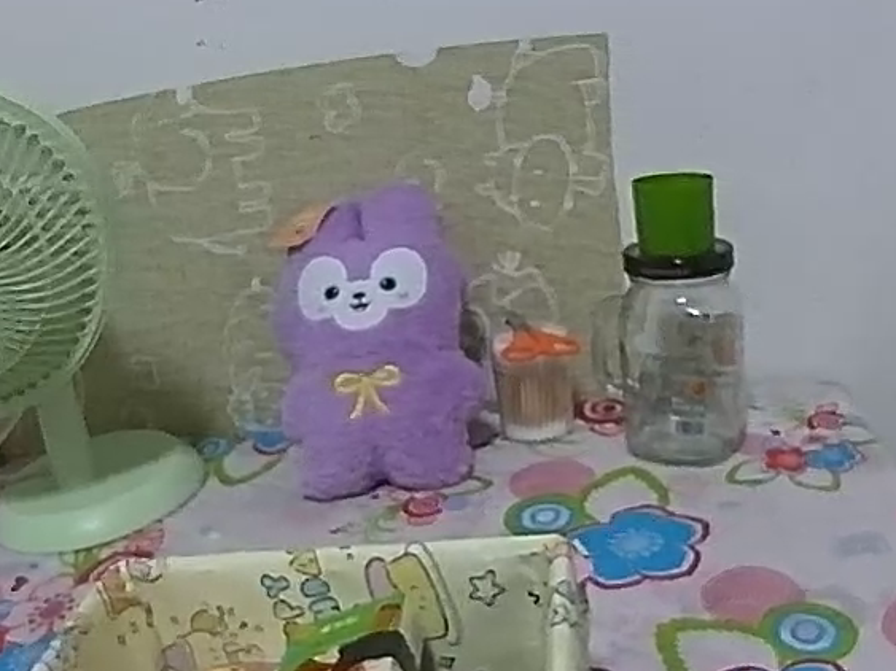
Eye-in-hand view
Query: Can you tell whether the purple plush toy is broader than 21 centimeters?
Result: no
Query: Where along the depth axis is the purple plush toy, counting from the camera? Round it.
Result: 63 centimeters
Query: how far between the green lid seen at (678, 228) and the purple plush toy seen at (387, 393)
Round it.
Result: 21 centimeters
